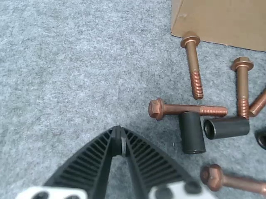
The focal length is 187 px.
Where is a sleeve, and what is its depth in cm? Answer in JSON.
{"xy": [192, 131], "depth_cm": 15.8}
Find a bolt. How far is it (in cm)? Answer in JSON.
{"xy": [187, 109], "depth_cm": 17.2}
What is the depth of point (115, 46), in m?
0.207
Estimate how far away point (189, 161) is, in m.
0.163
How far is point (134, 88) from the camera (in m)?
0.187
